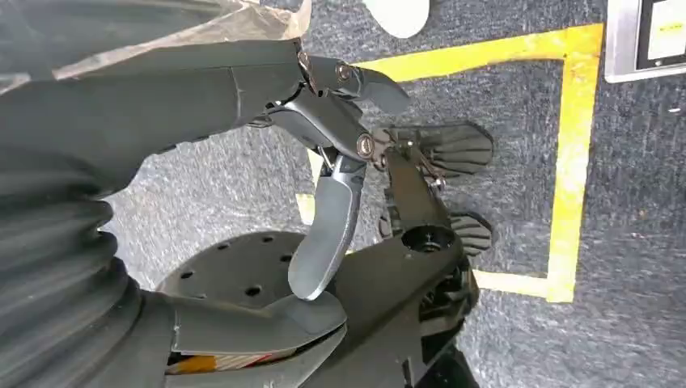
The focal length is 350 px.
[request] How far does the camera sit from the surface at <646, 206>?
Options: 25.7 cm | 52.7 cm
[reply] 52.7 cm
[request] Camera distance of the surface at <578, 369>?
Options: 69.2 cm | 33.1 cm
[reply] 69.2 cm
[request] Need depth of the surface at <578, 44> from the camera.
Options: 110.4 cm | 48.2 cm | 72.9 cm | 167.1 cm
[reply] 48.2 cm
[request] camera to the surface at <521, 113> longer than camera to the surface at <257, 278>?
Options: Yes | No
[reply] Yes
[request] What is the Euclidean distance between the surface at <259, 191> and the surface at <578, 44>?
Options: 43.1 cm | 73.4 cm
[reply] 73.4 cm
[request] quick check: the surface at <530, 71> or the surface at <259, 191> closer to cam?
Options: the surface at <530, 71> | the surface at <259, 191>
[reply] the surface at <530, 71>
